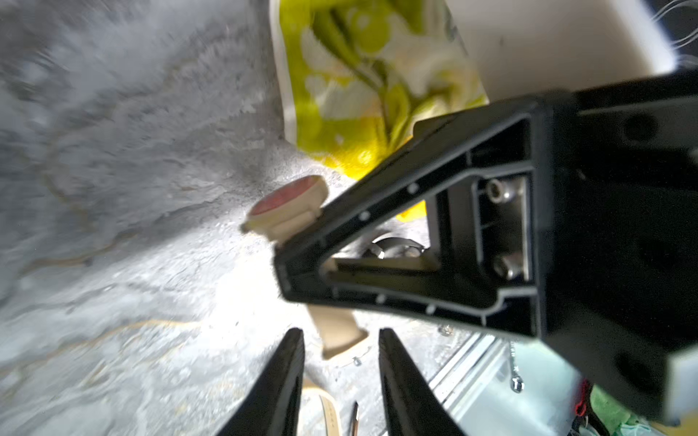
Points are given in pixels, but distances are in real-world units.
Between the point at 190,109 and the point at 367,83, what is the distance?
0.361 ft

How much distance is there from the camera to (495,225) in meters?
0.071

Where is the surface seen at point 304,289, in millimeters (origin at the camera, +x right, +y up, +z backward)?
(-12, -23, -74)

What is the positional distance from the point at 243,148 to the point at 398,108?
0.108 m

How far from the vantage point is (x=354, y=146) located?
0.176 m

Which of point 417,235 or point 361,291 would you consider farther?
point 417,235

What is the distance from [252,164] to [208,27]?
70 millimetres

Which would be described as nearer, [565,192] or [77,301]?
[565,192]

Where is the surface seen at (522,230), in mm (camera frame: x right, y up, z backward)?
(47, -6, -65)

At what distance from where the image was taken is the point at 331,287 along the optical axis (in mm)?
73

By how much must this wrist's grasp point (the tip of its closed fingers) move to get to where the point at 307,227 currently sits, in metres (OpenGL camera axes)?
(-0.011, 0.044, 0.020)

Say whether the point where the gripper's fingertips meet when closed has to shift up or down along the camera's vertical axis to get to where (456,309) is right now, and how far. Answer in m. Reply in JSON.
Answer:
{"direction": "up", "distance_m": 0.022}

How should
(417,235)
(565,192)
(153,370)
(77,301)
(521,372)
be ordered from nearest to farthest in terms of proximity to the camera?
(565,192), (77,301), (153,370), (417,235), (521,372)

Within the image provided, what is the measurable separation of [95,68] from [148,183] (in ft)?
0.171

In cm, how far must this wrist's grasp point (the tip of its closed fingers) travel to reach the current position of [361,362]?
14.8

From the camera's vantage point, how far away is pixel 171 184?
5.20 inches

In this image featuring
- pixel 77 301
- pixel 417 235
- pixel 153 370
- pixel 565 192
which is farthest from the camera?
pixel 417 235

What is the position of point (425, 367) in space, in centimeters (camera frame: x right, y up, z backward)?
(9.0, -16.6, -26.8)

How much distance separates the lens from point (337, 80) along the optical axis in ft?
0.516

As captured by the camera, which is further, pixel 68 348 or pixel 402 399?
pixel 68 348

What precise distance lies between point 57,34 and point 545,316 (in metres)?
0.209

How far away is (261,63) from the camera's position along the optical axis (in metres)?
0.146

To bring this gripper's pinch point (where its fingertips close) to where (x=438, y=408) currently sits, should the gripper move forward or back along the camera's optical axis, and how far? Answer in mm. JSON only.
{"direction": "back", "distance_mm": 36}

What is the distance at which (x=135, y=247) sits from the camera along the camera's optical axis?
12.8cm

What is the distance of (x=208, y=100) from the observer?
13.5 cm

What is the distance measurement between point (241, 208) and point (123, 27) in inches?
3.81

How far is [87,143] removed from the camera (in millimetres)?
114
